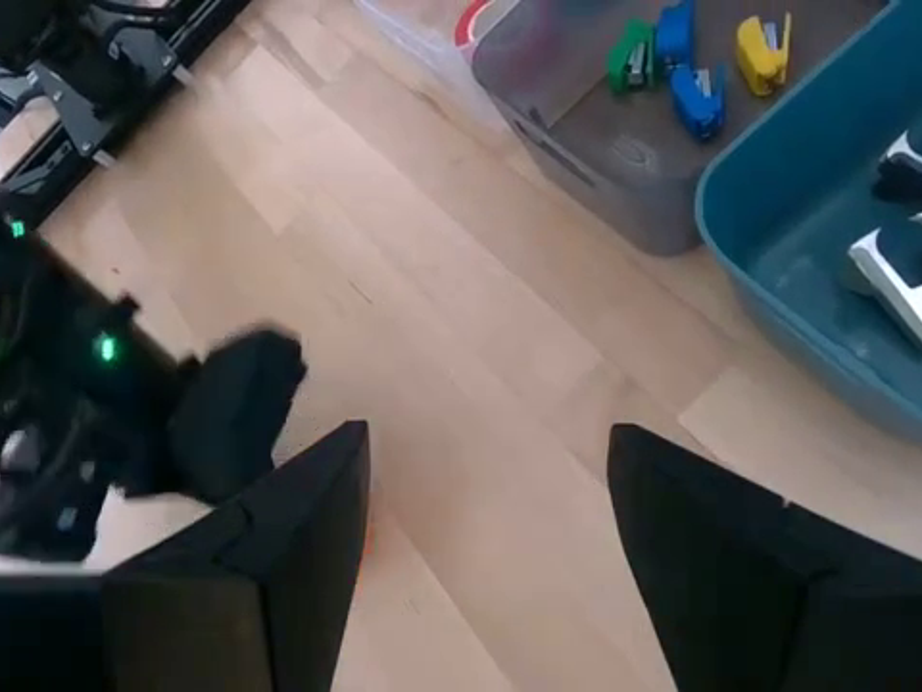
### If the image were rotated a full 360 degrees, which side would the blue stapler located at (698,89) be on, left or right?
right

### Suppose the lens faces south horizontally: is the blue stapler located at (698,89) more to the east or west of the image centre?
west

